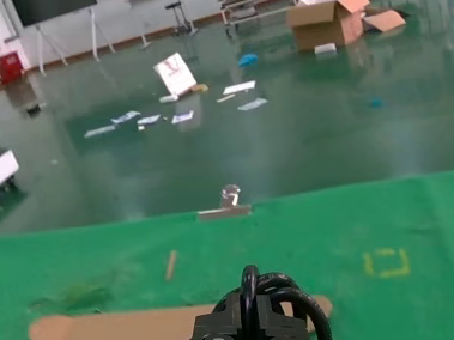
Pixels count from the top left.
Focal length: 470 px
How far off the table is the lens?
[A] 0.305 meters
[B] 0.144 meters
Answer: [A]
